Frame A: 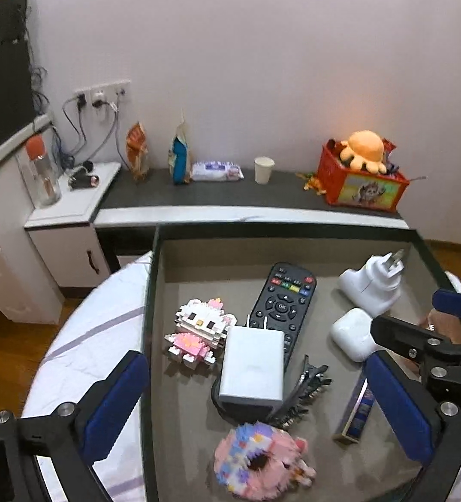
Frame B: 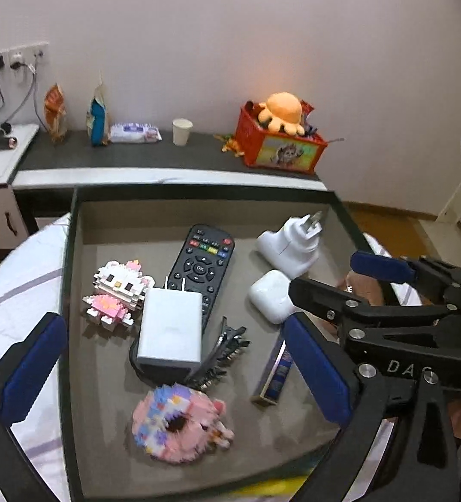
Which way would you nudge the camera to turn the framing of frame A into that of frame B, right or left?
right
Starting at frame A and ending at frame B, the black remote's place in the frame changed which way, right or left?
left
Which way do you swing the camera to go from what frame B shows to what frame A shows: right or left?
left
